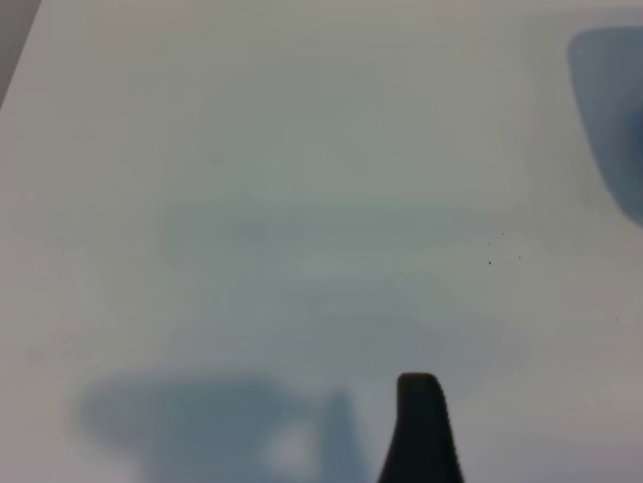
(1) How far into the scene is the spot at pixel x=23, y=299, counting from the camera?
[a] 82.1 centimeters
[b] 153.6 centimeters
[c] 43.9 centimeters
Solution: c
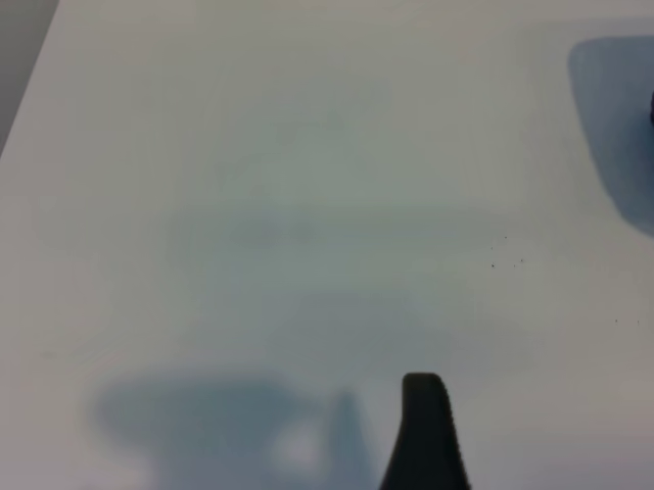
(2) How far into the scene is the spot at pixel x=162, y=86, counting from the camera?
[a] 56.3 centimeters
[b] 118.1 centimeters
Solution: a
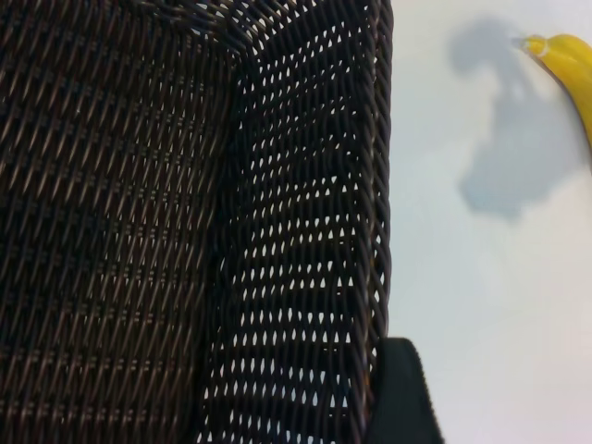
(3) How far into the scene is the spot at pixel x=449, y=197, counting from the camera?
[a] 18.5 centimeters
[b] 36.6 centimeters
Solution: b
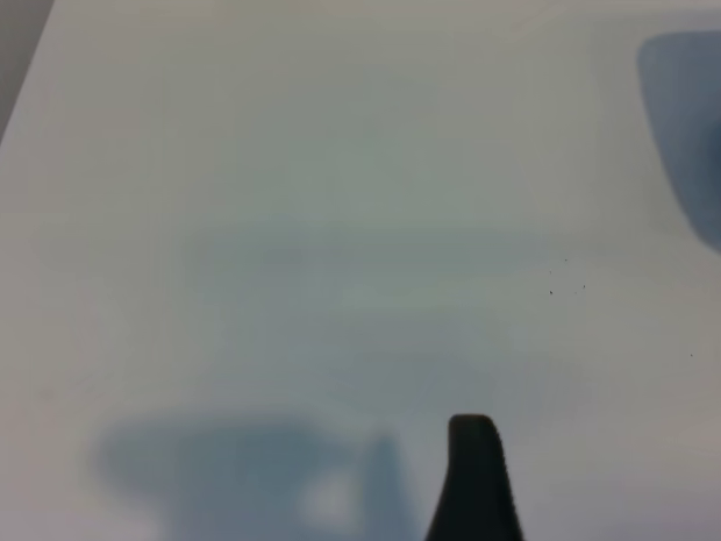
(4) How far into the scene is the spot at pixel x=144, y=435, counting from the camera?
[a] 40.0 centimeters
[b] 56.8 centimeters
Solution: a
